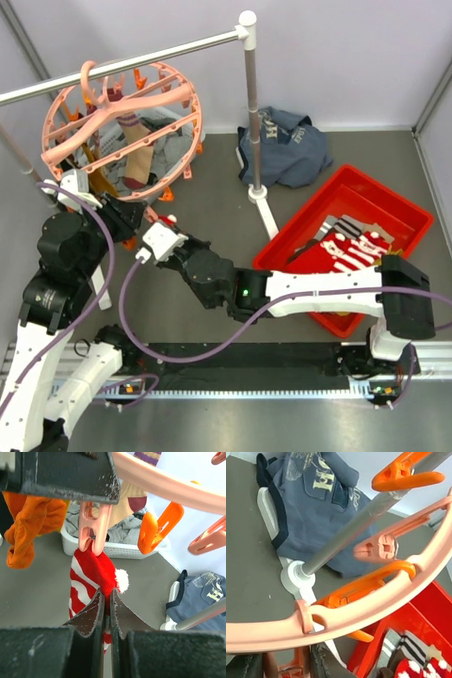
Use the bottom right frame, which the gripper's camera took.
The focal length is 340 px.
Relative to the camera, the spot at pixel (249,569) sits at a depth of 22 in.
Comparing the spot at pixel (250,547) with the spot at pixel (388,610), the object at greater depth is the spot at pixel (250,547).
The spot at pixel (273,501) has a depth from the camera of 25 in.
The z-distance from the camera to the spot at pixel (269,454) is 29 in.
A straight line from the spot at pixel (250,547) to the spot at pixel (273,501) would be 4 in long.
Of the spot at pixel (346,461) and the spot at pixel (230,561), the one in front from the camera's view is the spot at pixel (230,561).
